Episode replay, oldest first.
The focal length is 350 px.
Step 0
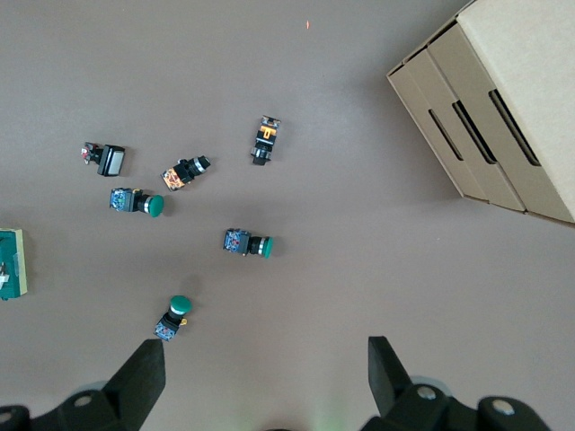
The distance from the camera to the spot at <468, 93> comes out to 36.8 cm.
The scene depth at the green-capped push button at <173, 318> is 60.8 cm.
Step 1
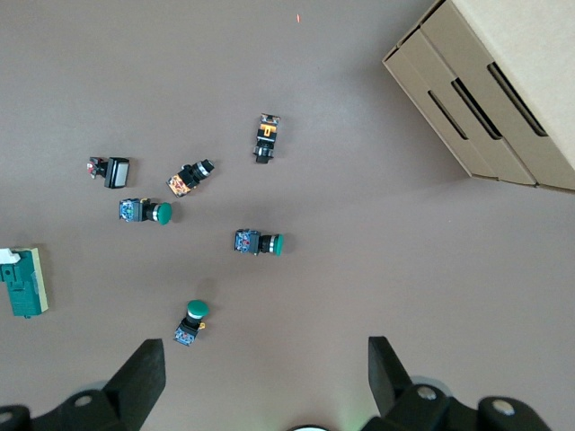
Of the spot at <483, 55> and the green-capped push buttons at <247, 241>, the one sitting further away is the green-capped push buttons at <247, 241>.
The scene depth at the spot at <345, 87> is 55.4 cm.
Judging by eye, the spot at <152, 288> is 63.1 cm from the camera.
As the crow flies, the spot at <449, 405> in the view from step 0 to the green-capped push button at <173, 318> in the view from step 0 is 57.9 cm.
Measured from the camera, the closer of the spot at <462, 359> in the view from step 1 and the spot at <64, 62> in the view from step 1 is the spot at <64, 62> in the view from step 1.
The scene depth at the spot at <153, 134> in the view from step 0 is 57.4 cm.
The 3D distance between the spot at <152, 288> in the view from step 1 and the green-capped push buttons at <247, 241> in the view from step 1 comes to 20.8 cm.
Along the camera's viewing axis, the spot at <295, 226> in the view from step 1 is 60.2 cm out.
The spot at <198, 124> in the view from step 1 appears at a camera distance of 57.1 cm.
